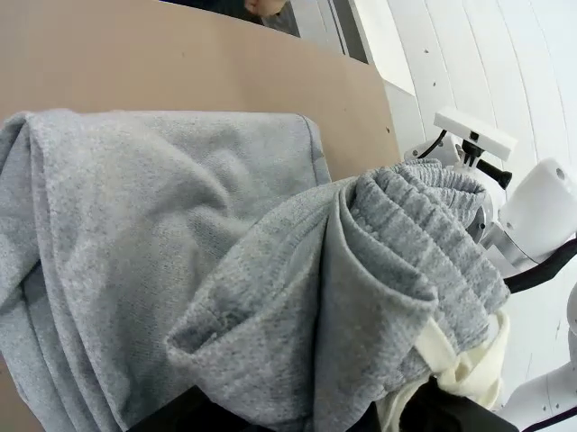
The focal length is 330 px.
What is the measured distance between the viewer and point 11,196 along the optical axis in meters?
0.103

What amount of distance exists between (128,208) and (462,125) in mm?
261

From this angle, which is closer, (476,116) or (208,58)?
(208,58)

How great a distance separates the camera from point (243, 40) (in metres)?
0.257

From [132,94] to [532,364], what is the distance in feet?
7.299

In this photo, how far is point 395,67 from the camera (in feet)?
2.732

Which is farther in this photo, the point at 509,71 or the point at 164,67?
the point at 509,71

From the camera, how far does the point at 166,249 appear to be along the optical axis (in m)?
0.170

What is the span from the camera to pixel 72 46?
0.424 feet

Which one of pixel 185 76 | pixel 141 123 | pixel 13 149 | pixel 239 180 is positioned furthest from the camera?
pixel 239 180

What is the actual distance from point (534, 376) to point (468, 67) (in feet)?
6.050

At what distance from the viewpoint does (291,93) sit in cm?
31.6

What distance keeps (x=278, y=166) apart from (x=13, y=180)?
0.688ft

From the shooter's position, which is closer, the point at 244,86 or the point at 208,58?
the point at 208,58

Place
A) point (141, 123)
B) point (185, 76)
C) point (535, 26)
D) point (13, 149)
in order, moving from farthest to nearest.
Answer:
point (535, 26) → point (185, 76) → point (141, 123) → point (13, 149)

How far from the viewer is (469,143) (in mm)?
251

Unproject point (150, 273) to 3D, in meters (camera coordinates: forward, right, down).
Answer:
(0.157, -0.071, 0.027)

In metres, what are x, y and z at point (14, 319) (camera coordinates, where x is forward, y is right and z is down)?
(0.100, -0.117, 0.043)

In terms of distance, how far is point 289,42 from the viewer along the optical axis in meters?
0.327

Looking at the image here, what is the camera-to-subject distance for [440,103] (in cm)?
138.4

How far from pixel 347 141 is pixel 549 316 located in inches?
68.70

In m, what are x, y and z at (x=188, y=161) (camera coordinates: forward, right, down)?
(0.191, -0.060, -0.036)

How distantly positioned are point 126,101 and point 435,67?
156.8 centimetres
